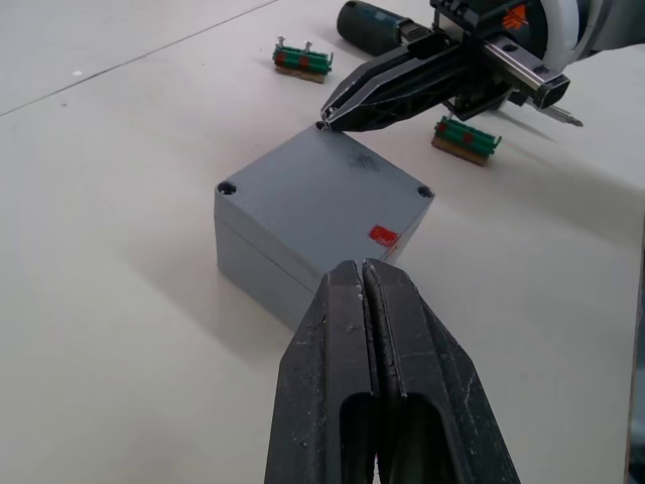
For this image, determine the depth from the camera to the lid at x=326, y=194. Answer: 17.7 cm.
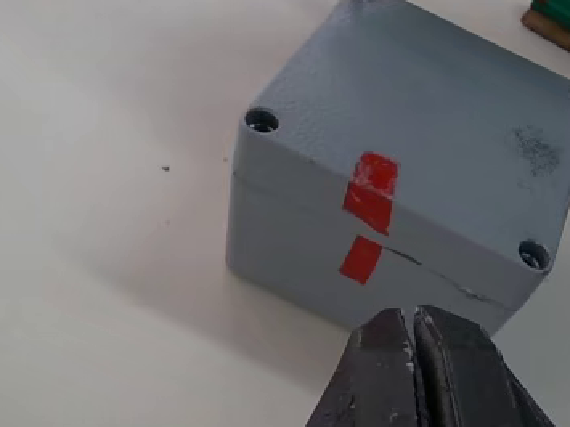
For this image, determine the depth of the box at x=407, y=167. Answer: 14.7 cm.
